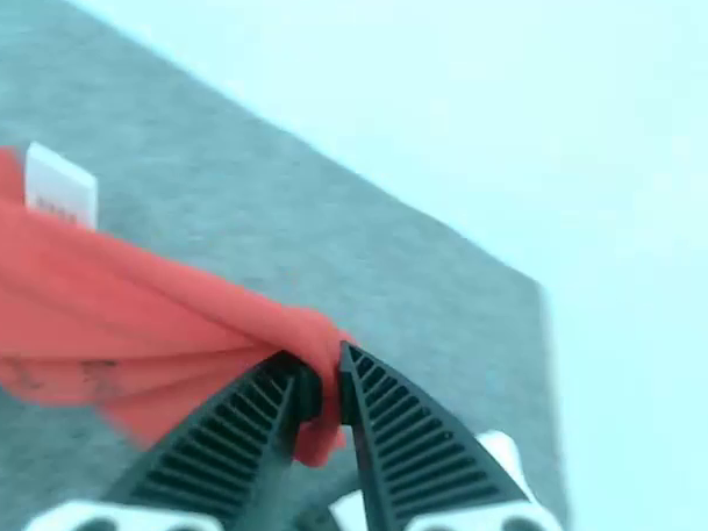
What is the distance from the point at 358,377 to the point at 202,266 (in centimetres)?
34.8

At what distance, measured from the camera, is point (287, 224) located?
51.7cm

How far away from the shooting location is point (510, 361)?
0.613 m

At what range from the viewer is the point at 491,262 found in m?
0.688

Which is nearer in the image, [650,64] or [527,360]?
[650,64]

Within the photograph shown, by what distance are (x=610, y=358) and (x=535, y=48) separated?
1.214ft

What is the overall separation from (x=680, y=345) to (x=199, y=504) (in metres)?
0.604

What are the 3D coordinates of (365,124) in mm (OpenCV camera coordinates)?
(13, -153, 568)

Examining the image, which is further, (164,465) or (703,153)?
(703,153)

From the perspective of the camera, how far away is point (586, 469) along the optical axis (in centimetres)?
58.3

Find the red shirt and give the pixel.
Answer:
[123,325]

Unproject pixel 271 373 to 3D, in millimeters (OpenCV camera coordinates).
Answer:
(-19, 25, 120)

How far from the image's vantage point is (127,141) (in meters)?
0.459

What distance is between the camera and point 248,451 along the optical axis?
0.312 feet

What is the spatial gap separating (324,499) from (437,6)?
42.0 cm

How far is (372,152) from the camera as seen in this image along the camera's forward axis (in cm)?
59.5

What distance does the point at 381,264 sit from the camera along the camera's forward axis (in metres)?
0.567

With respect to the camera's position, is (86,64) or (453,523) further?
(86,64)
